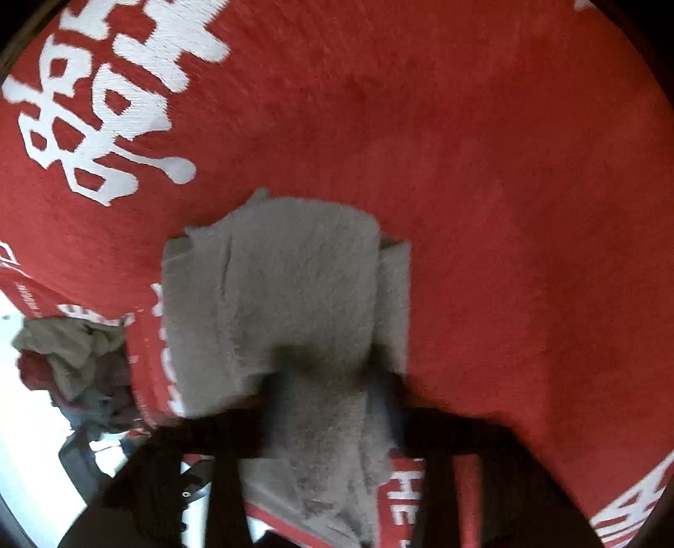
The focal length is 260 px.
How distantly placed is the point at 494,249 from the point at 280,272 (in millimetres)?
124

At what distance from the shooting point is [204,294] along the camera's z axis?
186 millimetres

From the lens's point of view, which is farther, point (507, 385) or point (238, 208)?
point (238, 208)

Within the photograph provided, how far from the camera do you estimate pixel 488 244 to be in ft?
0.42

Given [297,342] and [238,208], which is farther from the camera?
[238,208]

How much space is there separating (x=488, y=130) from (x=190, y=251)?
0.24 meters

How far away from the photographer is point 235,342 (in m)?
0.16

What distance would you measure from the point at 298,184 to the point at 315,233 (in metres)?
0.05

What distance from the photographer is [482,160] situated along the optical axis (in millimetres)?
120

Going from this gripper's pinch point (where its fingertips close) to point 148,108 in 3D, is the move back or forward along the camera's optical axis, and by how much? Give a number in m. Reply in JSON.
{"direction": "back", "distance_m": 0.047}

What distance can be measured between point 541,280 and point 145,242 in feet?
1.04

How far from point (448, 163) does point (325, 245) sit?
8.9 cm

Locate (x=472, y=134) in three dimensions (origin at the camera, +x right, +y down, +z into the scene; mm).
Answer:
(83, -85, 113)

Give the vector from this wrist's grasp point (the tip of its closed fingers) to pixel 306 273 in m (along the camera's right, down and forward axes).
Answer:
(-0.012, -0.042, 0.007)

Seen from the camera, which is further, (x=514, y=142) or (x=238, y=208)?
(x=238, y=208)

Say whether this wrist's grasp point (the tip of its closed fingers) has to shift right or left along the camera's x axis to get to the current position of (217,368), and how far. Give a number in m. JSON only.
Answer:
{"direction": "left", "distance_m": 0.087}

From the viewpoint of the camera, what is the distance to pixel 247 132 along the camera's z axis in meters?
0.12

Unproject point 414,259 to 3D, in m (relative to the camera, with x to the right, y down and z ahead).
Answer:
(0.051, -0.014, 0.146)

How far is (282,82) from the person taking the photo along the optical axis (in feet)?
0.29

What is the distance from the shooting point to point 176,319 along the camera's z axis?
205 millimetres

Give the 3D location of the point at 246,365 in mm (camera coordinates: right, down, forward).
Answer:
(-52, 53, 156)

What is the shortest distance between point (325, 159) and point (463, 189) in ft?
0.28

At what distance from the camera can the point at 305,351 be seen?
0.14 m

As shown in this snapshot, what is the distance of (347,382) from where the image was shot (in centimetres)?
12.7

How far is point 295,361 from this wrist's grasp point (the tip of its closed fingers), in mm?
22
